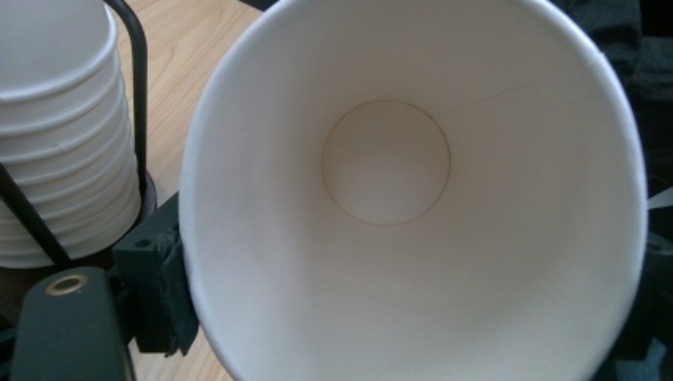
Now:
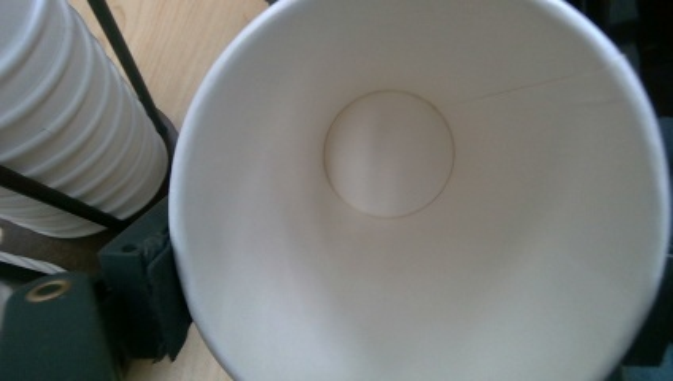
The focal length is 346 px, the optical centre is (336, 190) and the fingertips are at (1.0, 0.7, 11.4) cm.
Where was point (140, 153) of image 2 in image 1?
[119, 196]
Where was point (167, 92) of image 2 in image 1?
[155, 156]
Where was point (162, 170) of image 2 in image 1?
[131, 220]
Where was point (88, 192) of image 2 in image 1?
[58, 218]
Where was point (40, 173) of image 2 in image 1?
[28, 185]
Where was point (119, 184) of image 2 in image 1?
[89, 220]
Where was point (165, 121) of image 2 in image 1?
[148, 179]
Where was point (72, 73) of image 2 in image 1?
[100, 109]
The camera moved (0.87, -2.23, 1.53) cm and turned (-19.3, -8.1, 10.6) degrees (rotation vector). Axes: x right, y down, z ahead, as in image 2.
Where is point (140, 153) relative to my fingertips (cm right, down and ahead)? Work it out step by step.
Same point in image 1: (119, 196)
Lens distortion: small
Corrected for the turn = (119, 196) rotated by (19.3, 8.1, -10.6) degrees = (170, 115)
Parallax in y = 115 − 153 = -38 px
Pixels from centre = 115 − 190 = -75 px
Depth = (focal length × move down − pixels from centre × move ahead) ÷ parallax = (346 × (-2.23) − (-75) × 1.53) ÷ (-38) = (-771.58 − (-114.75)) ÷ (-38) = -656.83 ÷ (-38) = 17.3 cm
Right of the camera = (x − centre x) × depth ÷ focal length = (140 − 336) × 17.3 ÷ 346 = -9.8 cm
Down from the camera = (y − centre y) × depth ÷ focal length = (153 − 190) × 17.3 ÷ 346 = -1.9 cm
From the fingertips = (right, down, depth) − fingertips = (-9.8, -1.9, 17.3) − (1.0, 0.7, 11.4) = (-10.8, -2.6, 5.9) cm
Is that point where the fingertips would close? no
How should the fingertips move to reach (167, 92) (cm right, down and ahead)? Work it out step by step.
Same point in image 1: (155, 156)
Lens distortion: small
Corrected for the turn = (155, 156) rotated by (19.3, 8.1, -10.6) degrees = (189, 68)
Parallax in y = 68 − 92 = -24 px
Pixels from centre = 68 − 190 = -122 px
Depth = (focal length × move down − pixels from centre × move ahead) ÷ parallax = (346 × (-2.23) − (-122) × 1.53) ÷ (-24) = (-771.58 − (-186.66)) ÷ (-24) = -584.92 ÷ (-24) = 24.4 cm
Right of the camera = (x − centre x) × depth ÷ focal length = (167 − 336) × 24.4 ÷ 346 = -11.9 cm
Down from the camera = (y − centre y) × depth ÷ focal length = (92 − 190) × 24.4 ÷ 346 = -6.9 cm
From the fingertips = (right, down, depth) − fingertips = (-11.9, -6.9, 24.4) − (1.0, 0.7, 11.4) = (-12.9, -7.6, 13.0) cm
Is that point where the fingertips would close? no
